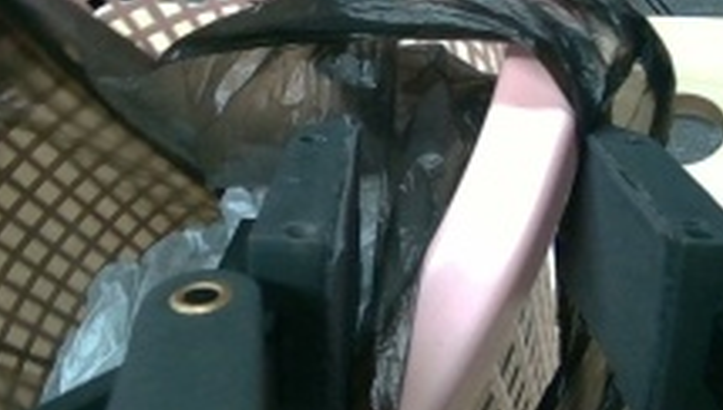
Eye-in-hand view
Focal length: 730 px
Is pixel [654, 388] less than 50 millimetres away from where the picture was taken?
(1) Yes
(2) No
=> 2
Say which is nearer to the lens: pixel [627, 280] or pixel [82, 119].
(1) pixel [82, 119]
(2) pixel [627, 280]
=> 2
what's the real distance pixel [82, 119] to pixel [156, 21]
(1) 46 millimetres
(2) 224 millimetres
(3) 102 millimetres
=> 1
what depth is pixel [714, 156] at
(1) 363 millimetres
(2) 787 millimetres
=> 1
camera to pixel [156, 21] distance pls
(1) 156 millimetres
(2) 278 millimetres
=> 2
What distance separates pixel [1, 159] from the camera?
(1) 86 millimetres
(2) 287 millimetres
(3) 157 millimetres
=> 2
